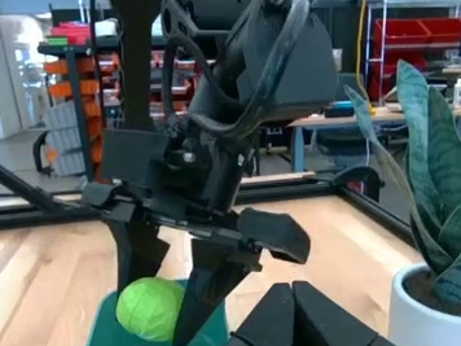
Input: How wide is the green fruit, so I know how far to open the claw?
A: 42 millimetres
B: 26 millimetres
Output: A
